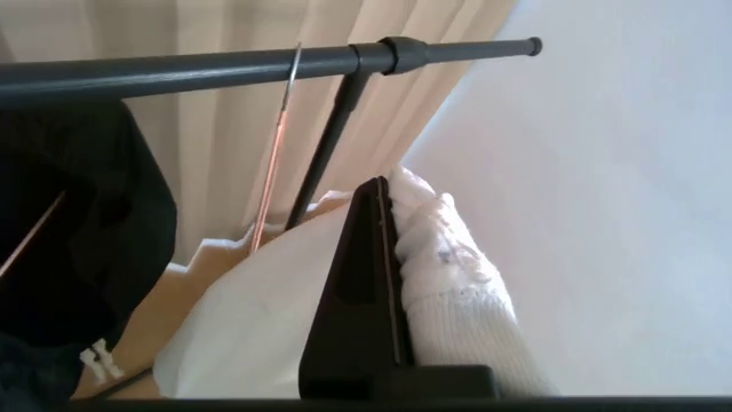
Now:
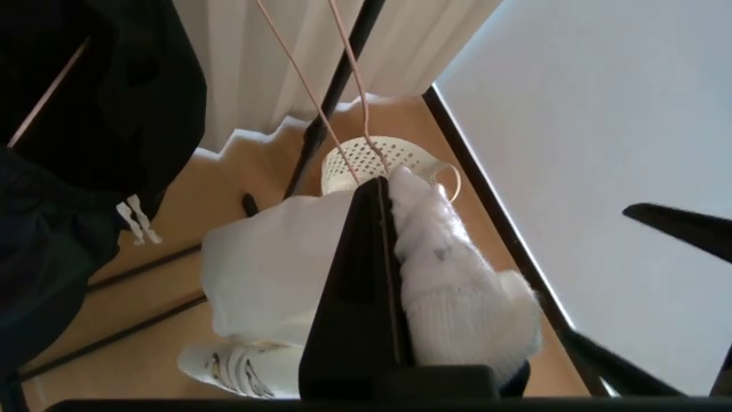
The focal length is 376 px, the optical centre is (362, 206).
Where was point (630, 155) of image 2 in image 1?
[581, 231]
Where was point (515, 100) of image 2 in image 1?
[469, 188]
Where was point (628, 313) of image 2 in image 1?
[614, 387]
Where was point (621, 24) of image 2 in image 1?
[548, 122]
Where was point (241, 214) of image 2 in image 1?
hidden
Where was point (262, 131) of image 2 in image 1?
[231, 238]
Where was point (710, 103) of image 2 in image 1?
[635, 183]
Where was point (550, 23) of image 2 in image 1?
[489, 123]
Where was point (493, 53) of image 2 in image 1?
[444, 149]
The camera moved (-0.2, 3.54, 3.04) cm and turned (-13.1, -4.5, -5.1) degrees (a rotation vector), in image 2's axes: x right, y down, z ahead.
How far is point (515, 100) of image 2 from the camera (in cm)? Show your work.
Match in image 1: (469, 188)
Lens distortion: small
Corrected for the turn = (469, 188) rotated by (13.1, 4.5, 5.1) degrees = (512, 109)
Shift in y = 109 - 100 = 9 px, too small to triangulate
Estimated depth: about 141.0 cm
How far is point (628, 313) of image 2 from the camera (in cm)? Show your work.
Match in image 1: (614, 387)
Lens distortion: small
Corrected for the turn = (614, 387) rotated by (13.1, 4.5, 5.1) degrees = (622, 318)
Shift in x = 622 - 628 = -6 px, too small to triangulate
Estimated depth: about 132.1 cm
